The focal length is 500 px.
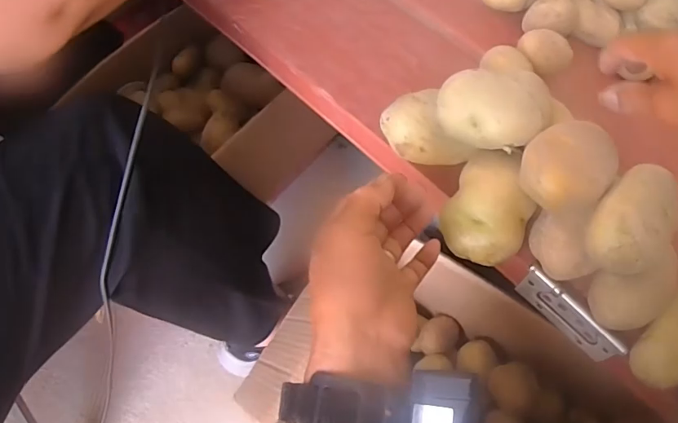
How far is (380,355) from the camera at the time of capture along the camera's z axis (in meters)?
0.25

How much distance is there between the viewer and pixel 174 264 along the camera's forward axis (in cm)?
44.3

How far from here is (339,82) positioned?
460 millimetres

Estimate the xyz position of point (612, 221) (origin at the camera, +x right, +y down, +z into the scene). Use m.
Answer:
(0.181, 0.003, 0.299)

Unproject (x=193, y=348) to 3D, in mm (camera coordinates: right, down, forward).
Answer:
(-238, 206, 754)

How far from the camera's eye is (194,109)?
678mm

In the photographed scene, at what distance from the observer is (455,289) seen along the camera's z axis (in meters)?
0.63

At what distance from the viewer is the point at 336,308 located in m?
0.25

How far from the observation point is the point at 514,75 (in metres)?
0.35

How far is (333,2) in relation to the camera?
50.8cm

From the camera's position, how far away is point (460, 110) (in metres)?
0.34
